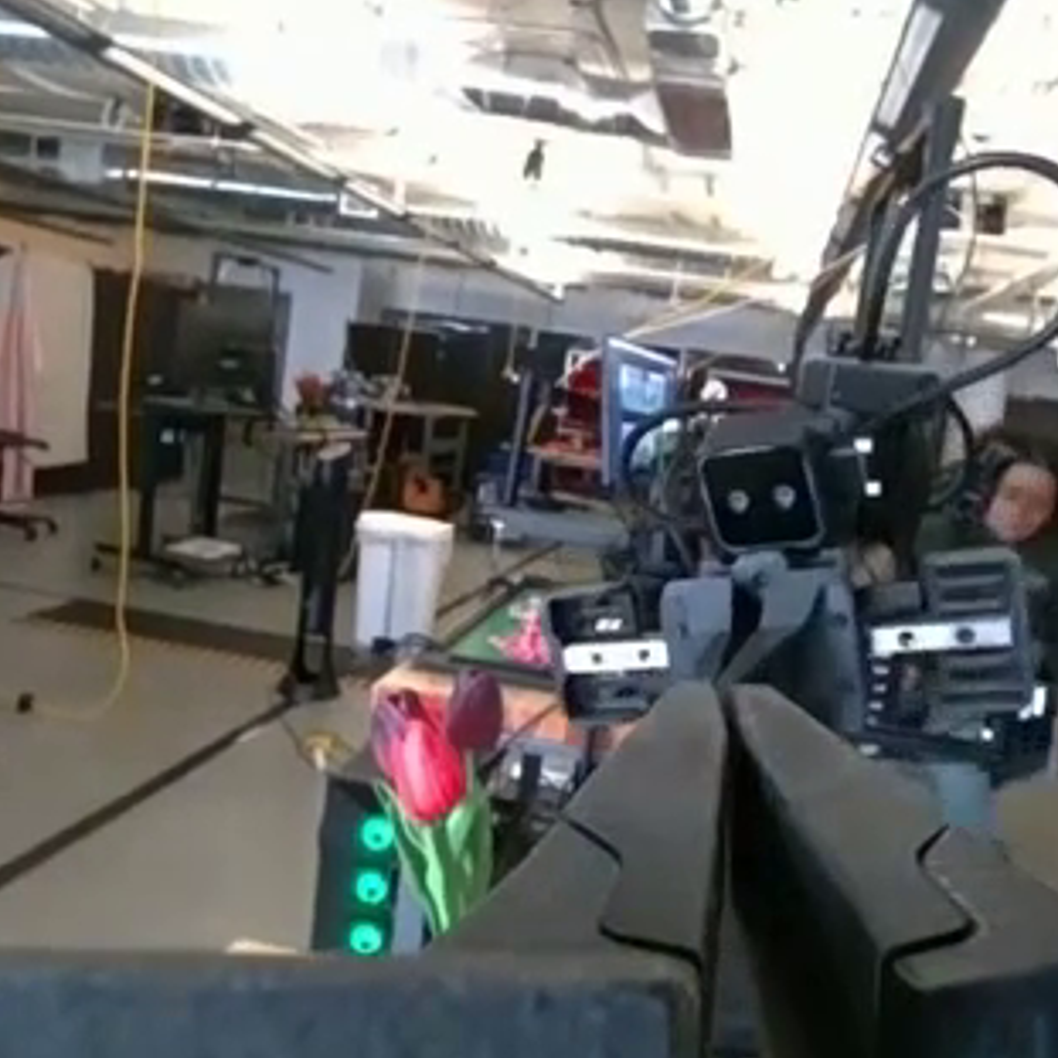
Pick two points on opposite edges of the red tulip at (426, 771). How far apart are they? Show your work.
Actual size ≈ 6.6 cm
Edges: (388, 694), (449, 816)
Apparent size = sqrt((449 - 388)^2 + (816 - 694)^2) = 136 px
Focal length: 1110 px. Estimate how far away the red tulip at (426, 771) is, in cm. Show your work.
Distance = focal length * actual size / apparent size = 1110 * 6.6 / 136 = 53.9 cm
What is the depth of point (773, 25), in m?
4.337
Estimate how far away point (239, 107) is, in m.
5.101
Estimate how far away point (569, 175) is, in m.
5.623
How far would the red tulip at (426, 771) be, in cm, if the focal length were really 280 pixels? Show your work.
Distance = focal length * actual size / apparent size = 280 * 6.6 / 136 = 13.6 cm
